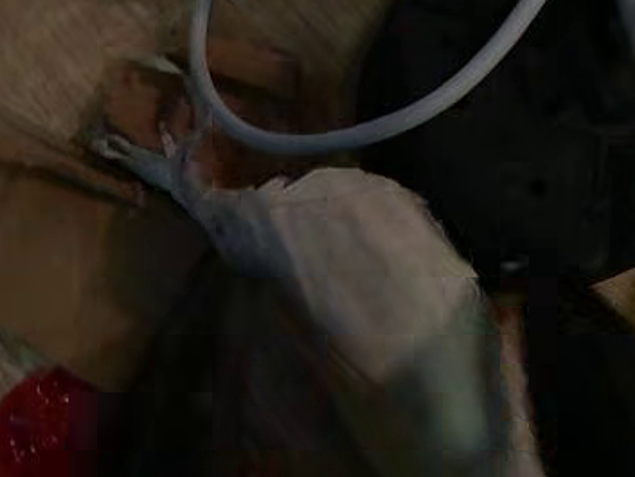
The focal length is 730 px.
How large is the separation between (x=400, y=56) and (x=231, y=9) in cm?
4.6

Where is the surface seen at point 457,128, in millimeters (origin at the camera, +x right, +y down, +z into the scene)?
(24, -19, 123)

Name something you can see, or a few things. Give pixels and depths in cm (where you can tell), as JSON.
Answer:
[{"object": "white cable", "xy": [418, 110]}, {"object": "twisted white paper wad", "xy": [364, 301], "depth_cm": 9.6}]

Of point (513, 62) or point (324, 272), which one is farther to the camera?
point (513, 62)

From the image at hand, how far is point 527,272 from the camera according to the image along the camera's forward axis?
0.117 meters

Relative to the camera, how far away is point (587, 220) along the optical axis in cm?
12.0

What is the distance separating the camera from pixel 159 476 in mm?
70

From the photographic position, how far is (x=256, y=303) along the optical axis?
0.360 feet

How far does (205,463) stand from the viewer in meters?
0.074

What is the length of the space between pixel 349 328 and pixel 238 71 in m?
0.066

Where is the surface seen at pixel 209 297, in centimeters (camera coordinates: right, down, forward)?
(-1.4, 0.7, 9.3)

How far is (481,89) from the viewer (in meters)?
0.124

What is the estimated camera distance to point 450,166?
0.397ft

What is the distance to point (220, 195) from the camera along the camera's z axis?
112 mm

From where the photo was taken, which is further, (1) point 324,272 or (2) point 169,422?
(1) point 324,272

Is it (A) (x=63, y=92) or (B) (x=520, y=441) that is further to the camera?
(A) (x=63, y=92)

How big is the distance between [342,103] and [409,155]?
1.09 inches

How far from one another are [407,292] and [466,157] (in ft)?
0.119
